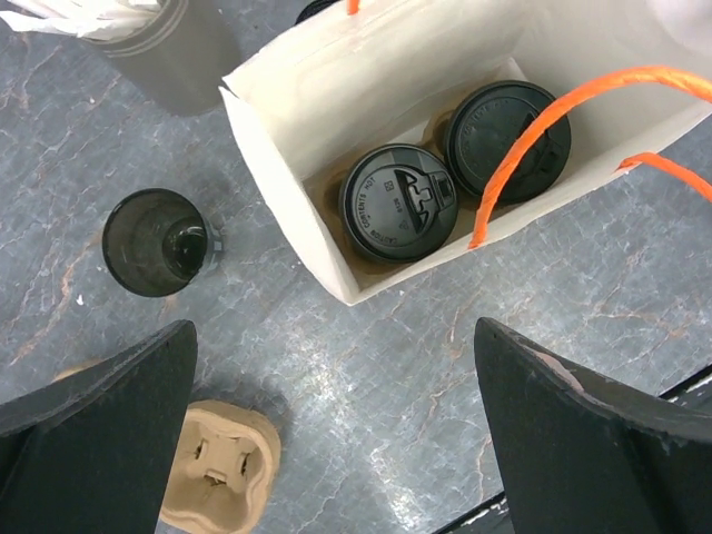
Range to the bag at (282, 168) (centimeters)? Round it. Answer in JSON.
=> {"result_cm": 22}
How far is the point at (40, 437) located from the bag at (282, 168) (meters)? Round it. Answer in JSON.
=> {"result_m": 0.16}
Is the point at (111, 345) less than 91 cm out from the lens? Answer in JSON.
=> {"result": true}
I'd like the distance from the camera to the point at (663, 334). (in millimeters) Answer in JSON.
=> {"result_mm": 462}
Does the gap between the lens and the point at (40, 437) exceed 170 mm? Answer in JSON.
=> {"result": false}
